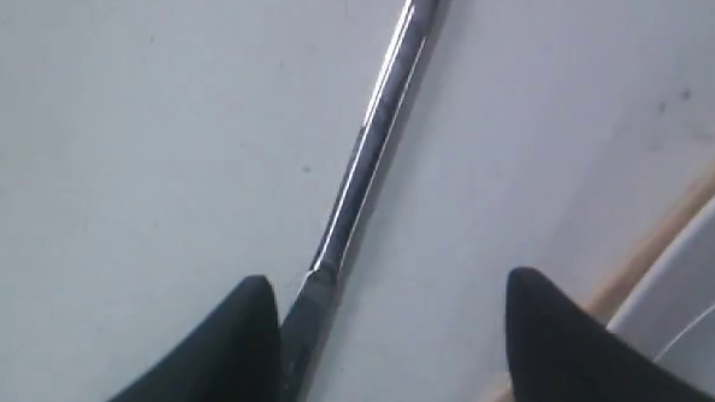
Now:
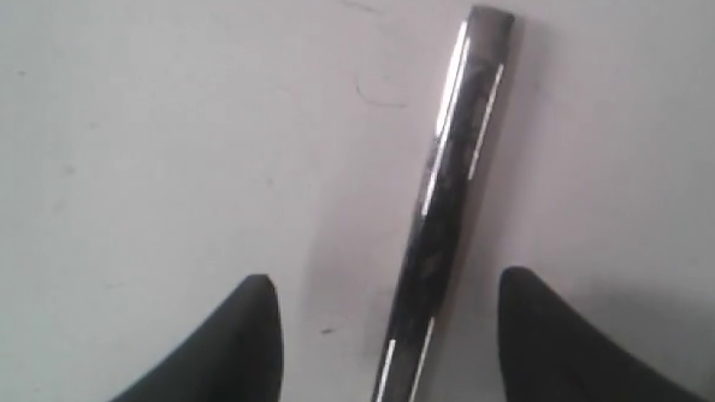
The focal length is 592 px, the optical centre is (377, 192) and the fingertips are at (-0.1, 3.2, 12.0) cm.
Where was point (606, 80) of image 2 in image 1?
[504, 35]
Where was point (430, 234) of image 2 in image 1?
[370, 138]
